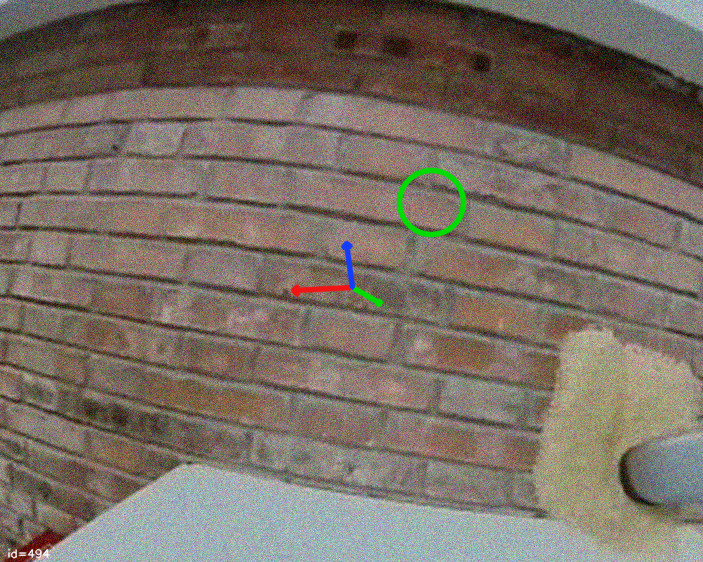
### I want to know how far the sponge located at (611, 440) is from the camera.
approximately 0.115m

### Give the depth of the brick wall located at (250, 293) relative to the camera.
approximately 0.558m

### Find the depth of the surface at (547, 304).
approximately 0.465m

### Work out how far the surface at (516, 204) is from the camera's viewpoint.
approximately 0.488m

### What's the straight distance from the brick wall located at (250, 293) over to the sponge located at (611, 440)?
approximately 0.503m

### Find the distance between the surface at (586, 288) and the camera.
approximately 0.453m

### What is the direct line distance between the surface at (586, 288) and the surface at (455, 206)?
approximately 0.206m

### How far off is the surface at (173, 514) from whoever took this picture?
approximately 0.411m

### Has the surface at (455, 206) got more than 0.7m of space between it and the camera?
no

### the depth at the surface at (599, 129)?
approximately 0.474m

